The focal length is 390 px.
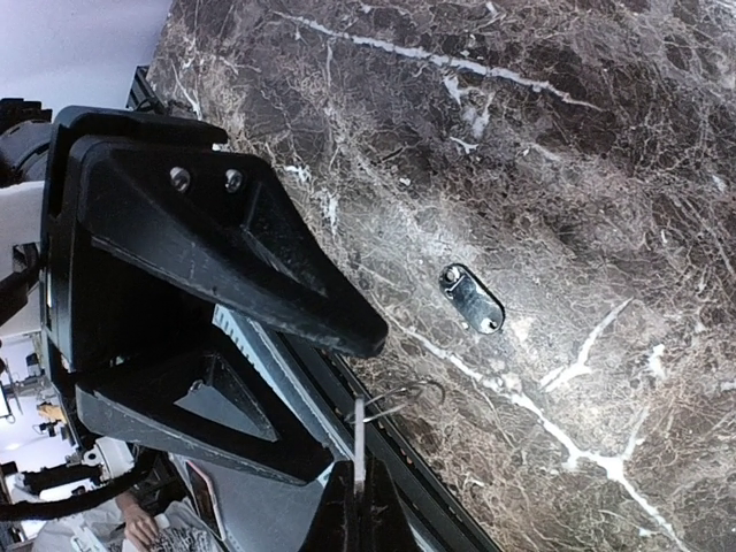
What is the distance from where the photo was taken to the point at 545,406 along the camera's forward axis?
20.2 centimetres

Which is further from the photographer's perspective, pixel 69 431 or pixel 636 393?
pixel 69 431

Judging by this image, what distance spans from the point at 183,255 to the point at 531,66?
19.7 cm

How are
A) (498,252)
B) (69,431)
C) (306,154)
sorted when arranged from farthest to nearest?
(69,431), (306,154), (498,252)

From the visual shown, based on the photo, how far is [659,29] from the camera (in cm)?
12.8

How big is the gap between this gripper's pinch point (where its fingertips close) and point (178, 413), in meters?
0.056

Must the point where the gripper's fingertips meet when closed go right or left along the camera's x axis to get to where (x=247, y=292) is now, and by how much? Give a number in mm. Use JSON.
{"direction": "left", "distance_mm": 24}

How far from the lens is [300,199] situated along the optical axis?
303mm

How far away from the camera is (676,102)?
0.133 meters

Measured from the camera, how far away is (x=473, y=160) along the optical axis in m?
0.210

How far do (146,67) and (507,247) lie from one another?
0.581 m

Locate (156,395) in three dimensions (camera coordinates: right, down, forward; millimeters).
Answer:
(-65, 38, 113)

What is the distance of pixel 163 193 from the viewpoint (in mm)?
82

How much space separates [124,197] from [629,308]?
0.213 meters

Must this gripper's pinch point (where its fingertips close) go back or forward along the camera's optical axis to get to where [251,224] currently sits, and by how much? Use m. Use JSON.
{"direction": "forward", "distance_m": 0.027}

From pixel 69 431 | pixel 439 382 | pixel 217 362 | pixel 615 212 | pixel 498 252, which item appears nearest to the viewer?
pixel 217 362

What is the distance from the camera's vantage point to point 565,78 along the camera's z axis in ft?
0.550

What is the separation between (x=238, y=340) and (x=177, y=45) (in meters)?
0.379

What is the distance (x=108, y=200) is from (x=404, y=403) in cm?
23.6

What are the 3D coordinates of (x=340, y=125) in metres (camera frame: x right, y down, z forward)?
(-0.011, -0.107, 0.266)

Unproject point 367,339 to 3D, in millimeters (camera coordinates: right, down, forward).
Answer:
(2, 14, 90)

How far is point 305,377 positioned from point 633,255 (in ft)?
0.878

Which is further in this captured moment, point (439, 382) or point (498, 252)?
point (439, 382)

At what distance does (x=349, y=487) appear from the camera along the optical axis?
0.254 feet

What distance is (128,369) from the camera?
0.364ft

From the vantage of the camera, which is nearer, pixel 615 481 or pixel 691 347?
pixel 691 347

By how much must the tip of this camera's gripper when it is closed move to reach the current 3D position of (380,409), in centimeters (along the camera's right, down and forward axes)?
(1.7, 4.7, 19.0)
